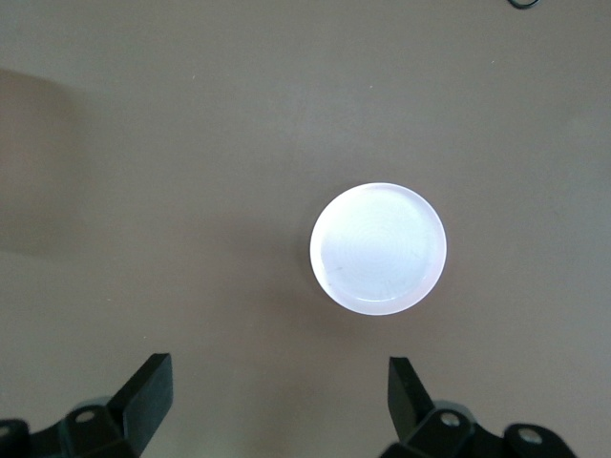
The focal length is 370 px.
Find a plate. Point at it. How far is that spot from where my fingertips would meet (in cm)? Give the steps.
Where the fingertips would meet: at (283, 364), depth ≈ 16.4 cm
Plate: at (378, 247), depth ≈ 52.2 cm
Forward = object depth − fingertip depth = 52.2 − 16.4 = 35.8 cm
Right of the fingertips ≈ 11.0 cm
Down from the fingertips ≈ -3.6 cm
Distance = √(forward² + right² + down²) = √(35.8² + 11.0² + (-3.6)²) = 37.6 cm
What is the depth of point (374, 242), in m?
0.52
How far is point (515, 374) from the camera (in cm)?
54.0
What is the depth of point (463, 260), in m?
0.52
